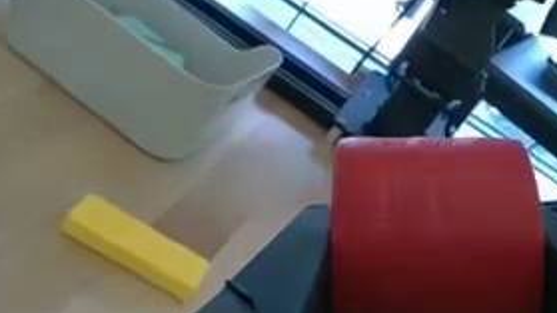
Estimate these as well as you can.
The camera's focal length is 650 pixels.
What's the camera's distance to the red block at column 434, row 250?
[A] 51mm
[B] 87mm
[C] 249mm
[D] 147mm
B
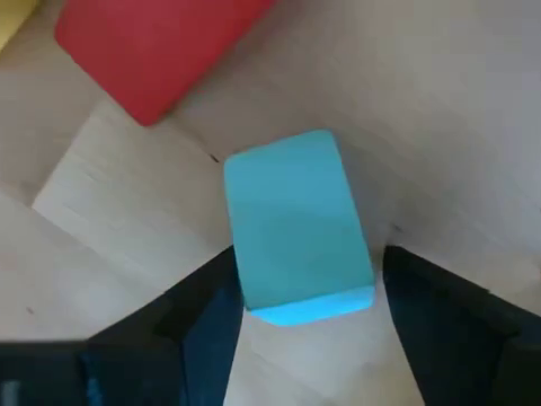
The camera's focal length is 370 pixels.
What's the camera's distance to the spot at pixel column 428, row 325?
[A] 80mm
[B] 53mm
A
